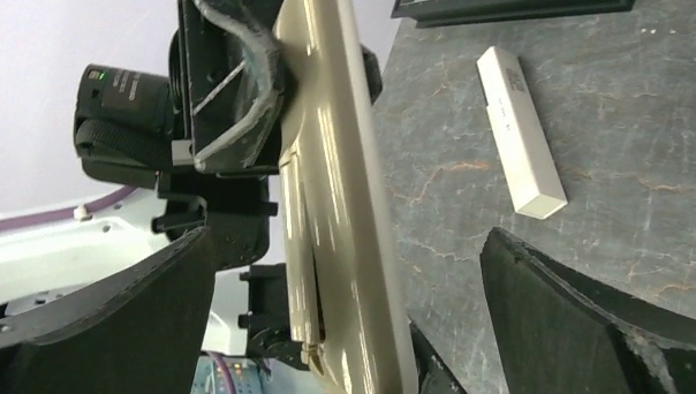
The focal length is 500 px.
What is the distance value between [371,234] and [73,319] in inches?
2.94

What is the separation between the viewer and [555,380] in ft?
0.318

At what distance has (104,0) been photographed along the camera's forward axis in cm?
61.6

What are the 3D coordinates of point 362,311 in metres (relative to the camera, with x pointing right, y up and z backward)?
(0.004, -0.030, -0.132)

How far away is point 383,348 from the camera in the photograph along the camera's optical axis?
13.0cm

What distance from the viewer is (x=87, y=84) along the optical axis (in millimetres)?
274

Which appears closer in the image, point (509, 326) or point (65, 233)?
point (509, 326)

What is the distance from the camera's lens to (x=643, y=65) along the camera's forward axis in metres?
0.308

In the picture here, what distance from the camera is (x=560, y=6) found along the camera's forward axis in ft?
1.208

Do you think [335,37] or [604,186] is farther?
[604,186]

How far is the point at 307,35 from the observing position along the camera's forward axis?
146mm

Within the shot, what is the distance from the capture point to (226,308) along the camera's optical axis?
44.9 cm

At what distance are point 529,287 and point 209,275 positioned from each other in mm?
86

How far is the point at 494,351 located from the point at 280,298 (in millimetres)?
197

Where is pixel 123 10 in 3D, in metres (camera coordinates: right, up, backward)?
(-0.285, 0.237, -0.627)

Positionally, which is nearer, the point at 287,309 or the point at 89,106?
the point at 89,106

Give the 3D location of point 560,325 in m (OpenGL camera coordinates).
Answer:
(0.040, -0.024, -0.095)

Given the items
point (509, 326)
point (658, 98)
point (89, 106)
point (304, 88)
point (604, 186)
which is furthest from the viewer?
point (604, 186)

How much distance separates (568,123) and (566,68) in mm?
45

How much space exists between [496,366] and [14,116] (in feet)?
2.092

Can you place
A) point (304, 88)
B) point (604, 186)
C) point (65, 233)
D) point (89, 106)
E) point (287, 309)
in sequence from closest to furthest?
point (304, 88) → point (89, 106) → point (604, 186) → point (65, 233) → point (287, 309)

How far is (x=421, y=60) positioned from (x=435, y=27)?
4.0 cm

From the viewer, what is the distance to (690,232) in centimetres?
26.3
